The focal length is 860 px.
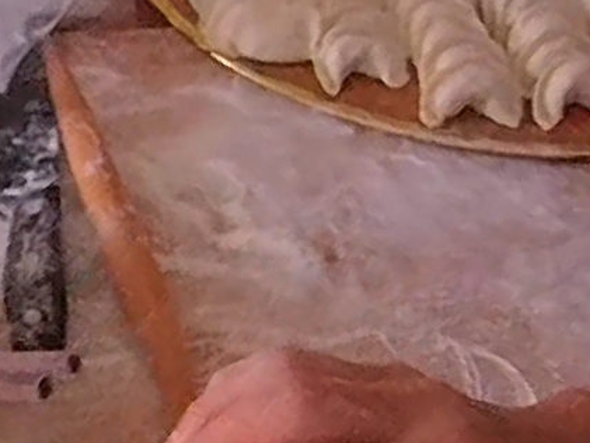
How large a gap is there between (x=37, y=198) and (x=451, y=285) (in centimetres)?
22.2

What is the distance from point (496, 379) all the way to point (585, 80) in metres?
0.204

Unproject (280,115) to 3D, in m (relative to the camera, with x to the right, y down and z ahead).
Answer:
(-0.010, -0.063, 0.531)

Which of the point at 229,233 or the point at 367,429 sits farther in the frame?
the point at 229,233

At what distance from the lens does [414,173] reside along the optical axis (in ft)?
1.654

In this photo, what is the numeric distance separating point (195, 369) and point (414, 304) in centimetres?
11.9

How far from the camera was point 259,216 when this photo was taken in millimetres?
476

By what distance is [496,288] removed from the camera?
0.457 m

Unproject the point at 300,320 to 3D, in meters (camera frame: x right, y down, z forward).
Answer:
(0.002, 0.051, 0.437)

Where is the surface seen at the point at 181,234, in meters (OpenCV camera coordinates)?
(-0.062, 0.008, 0.466)

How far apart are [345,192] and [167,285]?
118 millimetres

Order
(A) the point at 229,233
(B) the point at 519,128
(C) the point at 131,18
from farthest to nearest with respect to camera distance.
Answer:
(C) the point at 131,18
(B) the point at 519,128
(A) the point at 229,233

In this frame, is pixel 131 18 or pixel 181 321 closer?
pixel 181 321

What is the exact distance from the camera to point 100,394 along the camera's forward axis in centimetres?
39.0

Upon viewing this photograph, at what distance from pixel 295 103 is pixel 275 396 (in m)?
0.327

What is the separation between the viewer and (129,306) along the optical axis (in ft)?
1.373

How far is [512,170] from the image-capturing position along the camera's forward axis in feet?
1.668

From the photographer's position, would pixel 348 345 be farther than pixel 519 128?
No

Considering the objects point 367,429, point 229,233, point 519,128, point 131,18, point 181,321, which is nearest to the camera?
point 367,429

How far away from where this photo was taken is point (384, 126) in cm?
52.3

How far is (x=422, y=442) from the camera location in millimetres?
232

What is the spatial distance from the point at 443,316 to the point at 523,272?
0.054 m

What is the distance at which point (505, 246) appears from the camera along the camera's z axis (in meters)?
0.478
